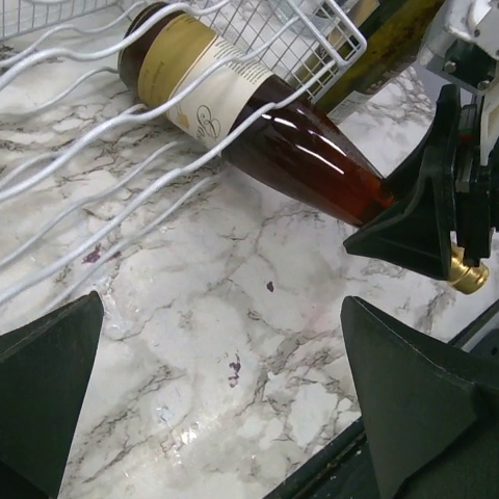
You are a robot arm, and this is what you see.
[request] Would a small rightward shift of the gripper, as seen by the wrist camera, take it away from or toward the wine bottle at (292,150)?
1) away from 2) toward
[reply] 2
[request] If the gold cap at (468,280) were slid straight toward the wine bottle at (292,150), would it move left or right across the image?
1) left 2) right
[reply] 1
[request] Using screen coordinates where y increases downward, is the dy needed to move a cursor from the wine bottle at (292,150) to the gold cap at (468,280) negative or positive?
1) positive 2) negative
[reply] 1
